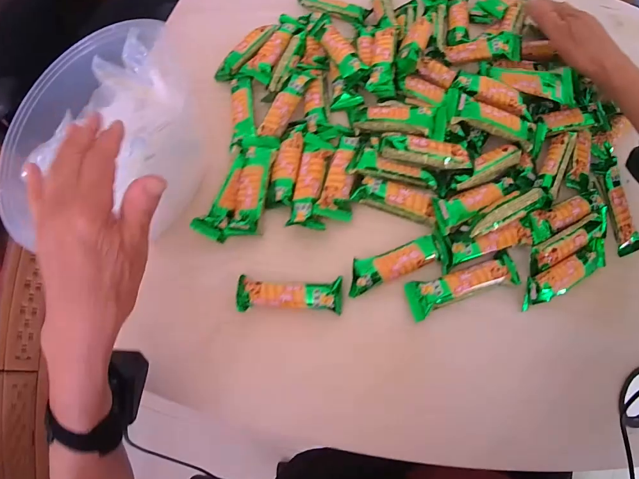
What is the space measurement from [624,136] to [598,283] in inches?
6.55

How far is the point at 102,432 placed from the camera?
22.7 cm

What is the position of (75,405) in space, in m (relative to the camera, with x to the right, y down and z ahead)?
(-0.159, 0.108, 0.203)

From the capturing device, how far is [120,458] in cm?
25.2

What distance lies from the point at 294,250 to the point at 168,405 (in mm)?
209

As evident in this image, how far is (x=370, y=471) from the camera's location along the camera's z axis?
0.434 metres

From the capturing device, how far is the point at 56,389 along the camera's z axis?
0.662 ft

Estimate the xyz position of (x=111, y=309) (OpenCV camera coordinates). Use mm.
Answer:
(-124, 42, 208)

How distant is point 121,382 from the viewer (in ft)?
0.855

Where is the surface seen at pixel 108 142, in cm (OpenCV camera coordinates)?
(-13.8, -6.2, 22.4)

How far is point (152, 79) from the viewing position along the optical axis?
0.346m

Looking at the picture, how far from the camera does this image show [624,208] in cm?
28.4

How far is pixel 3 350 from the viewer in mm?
847

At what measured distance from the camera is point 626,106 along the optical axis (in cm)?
22.3

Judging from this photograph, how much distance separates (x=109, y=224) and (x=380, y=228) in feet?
0.700
